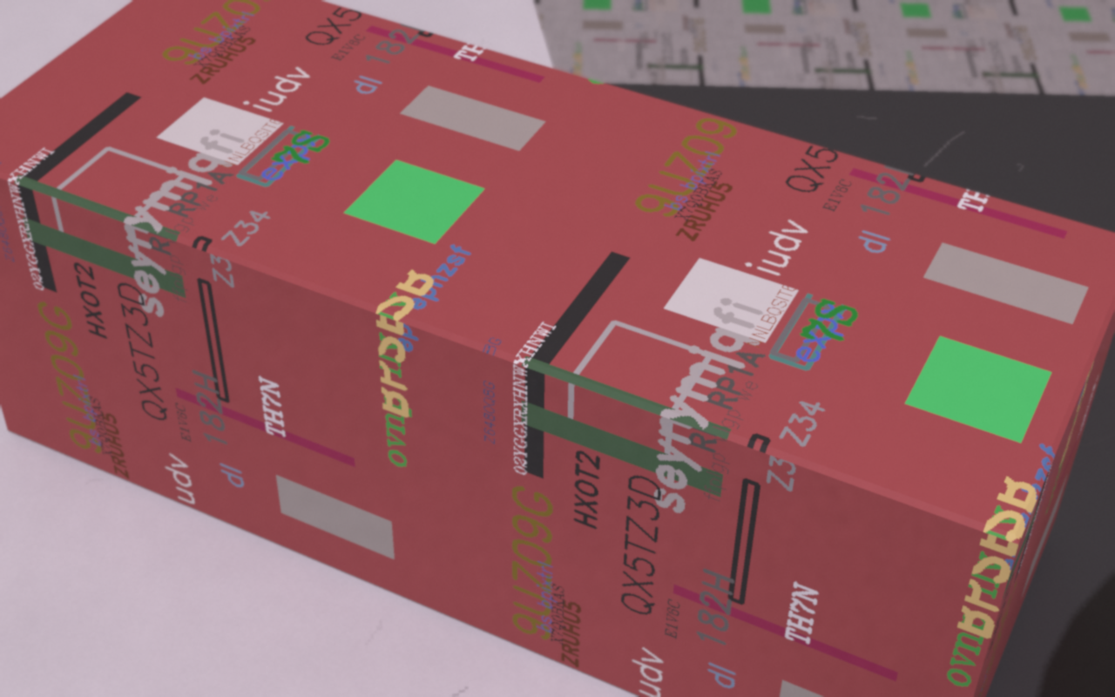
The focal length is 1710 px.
Looking at this photo, is the surface at (786, 262) farther from the camera than the surface at (339, 0)? Reply YES or NO. NO.
Distance from camera: which is greater, the surface at (805, 131) or the surface at (39, 366)? surface at (805, 131)
Is the surface at (125, 190) more than 20 centimeters from where the picture was taken? Reply YES or NO. YES.
Tell me the distance from the viewpoint to the surface at (288, 466). Measure in cm. No need to be exact. Number only. 30
Is the camera more than 20 centimeters away from the surface at (266, 46)? Reply YES or NO. YES.
